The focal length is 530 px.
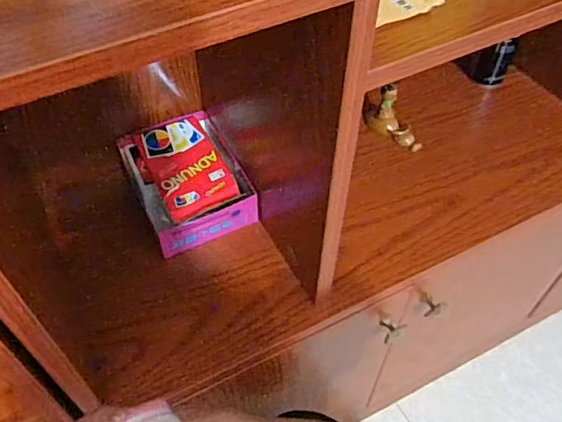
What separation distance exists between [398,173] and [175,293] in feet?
1.10

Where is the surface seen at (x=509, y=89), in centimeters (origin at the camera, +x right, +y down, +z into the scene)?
(34.5, -18.7, 82.0)

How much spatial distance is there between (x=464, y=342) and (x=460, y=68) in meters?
0.53

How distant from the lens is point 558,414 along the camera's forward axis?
1.09 m

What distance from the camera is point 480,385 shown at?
1098 millimetres

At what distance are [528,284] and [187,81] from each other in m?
0.72

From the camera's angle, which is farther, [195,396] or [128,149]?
[128,149]

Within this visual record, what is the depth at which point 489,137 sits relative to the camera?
0.84 m

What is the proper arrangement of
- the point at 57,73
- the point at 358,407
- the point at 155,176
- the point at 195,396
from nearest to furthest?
the point at 57,73 → the point at 195,396 → the point at 155,176 → the point at 358,407

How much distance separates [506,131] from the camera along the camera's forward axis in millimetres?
826

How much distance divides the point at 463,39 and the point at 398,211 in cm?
34.5

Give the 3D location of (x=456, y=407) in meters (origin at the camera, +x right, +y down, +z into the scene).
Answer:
(0.341, 0.385, 1.079)

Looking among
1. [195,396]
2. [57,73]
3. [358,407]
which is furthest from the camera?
[358,407]

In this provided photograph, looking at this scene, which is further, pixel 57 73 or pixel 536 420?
pixel 536 420

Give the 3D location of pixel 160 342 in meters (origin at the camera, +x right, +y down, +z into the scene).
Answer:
(-0.138, 0.147, 0.594)

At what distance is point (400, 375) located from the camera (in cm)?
101.6

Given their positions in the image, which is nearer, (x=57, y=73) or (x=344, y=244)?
(x=57, y=73)

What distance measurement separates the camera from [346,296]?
0.61 metres

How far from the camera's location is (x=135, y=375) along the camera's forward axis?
1.888ft

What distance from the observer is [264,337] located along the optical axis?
1.970ft

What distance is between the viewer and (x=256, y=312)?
608 mm

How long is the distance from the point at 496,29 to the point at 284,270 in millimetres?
339

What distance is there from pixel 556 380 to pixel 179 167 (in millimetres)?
911
